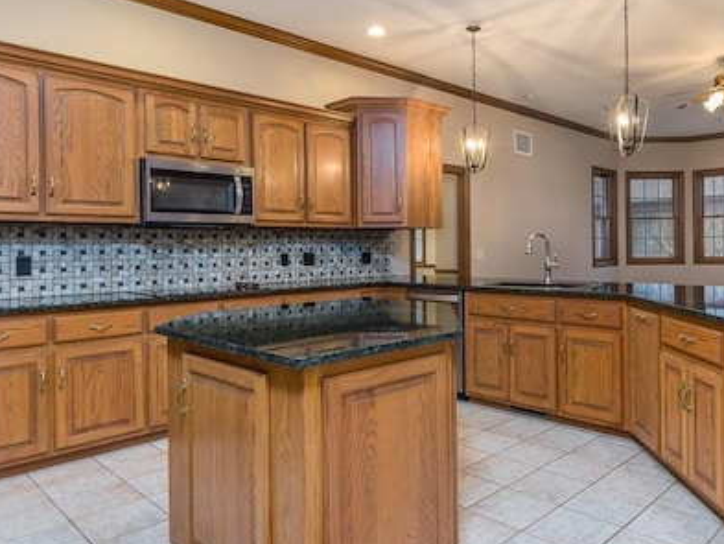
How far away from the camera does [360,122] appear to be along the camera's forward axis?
15.8 ft

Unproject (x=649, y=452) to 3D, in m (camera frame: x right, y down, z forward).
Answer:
(1.61, 1.01, 3.03)

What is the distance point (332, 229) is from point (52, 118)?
215 centimetres

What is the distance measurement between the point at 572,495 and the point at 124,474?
7.44ft

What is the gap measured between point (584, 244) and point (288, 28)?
5.09 meters

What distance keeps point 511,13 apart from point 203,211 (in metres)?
2.62

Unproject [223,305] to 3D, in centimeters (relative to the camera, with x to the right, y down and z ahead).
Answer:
(-86, 21, 389)

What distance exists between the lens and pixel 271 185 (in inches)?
172

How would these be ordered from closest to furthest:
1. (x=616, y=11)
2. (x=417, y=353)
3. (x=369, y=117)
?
(x=417, y=353)
(x=616, y=11)
(x=369, y=117)

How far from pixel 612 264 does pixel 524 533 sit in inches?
272

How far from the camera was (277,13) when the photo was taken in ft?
14.0

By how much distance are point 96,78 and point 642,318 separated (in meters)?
3.40

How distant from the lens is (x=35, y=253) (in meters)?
3.75

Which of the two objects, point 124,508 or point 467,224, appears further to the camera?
point 467,224

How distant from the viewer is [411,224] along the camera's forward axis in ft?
16.0

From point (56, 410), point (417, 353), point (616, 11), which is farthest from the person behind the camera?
point (616, 11)

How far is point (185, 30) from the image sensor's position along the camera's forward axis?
4208 millimetres

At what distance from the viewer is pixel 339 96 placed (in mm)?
5086

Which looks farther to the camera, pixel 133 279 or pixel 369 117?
pixel 369 117

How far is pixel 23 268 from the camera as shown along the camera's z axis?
370 cm

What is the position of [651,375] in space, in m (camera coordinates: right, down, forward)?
(1.56, 0.56, 2.90)

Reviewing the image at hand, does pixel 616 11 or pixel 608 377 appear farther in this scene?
pixel 616 11

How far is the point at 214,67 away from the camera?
435 centimetres
